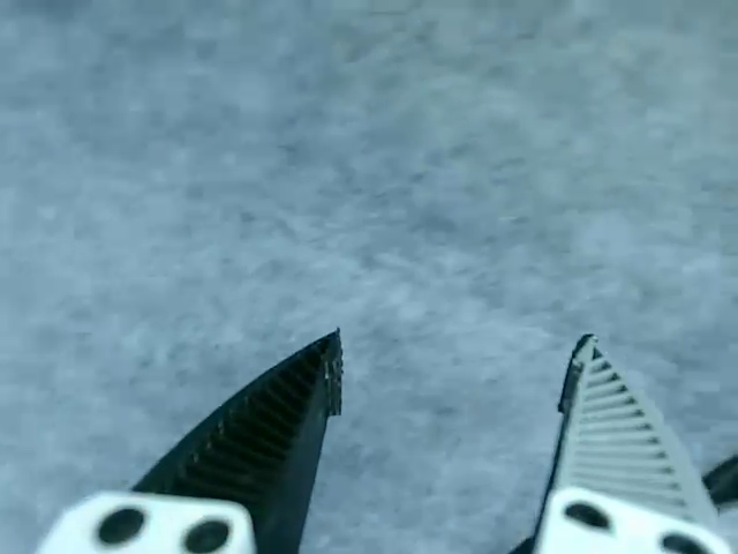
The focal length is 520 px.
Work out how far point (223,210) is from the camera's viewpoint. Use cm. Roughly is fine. 16
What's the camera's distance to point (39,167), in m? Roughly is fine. 0.16
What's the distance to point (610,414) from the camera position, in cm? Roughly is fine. 9
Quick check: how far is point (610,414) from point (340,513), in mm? 108
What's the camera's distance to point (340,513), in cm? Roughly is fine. 17
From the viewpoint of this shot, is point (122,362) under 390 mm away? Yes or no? yes
